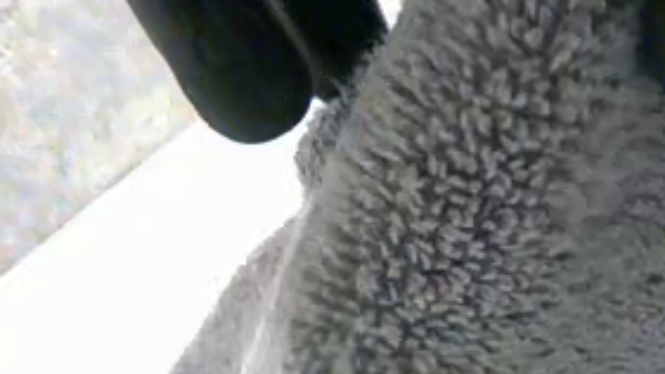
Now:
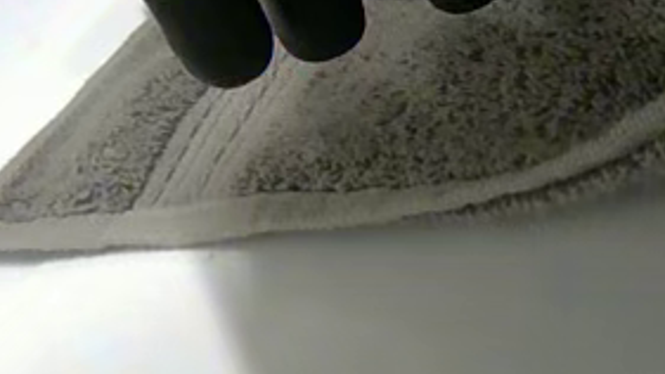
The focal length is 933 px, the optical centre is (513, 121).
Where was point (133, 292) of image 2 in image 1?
out of view
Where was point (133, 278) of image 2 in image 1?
out of view
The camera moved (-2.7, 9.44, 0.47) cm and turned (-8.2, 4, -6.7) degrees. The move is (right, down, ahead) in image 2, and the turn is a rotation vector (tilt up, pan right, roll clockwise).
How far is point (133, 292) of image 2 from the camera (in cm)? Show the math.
Match in image 1: out of view, so can't triangulate
Depth by eye ≈ 17.5 cm
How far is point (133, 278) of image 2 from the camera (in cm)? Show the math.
Match in image 1: out of view, so can't triangulate
Depth by eye ≈ 17.8 cm
